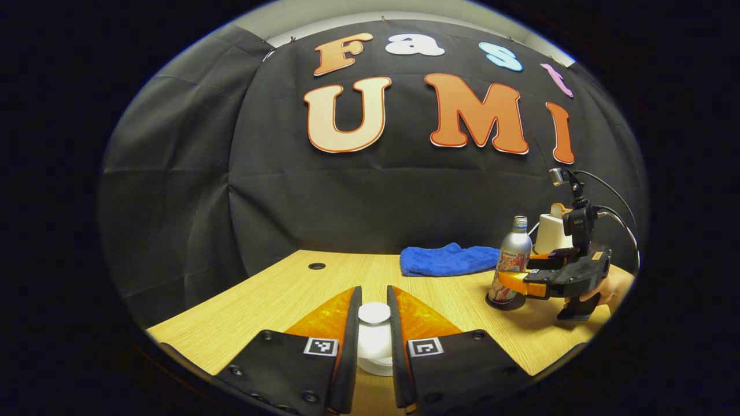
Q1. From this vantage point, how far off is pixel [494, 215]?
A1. Roughly 54.8 centimetres

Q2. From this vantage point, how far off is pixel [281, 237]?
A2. Roughly 67.7 centimetres

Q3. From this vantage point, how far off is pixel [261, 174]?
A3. Roughly 61.2 centimetres

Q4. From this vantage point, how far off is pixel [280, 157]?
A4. Roughly 61.3 centimetres

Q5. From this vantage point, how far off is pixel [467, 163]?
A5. Roughly 52.2 centimetres

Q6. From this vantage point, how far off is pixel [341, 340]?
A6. Roughly 7.2 centimetres

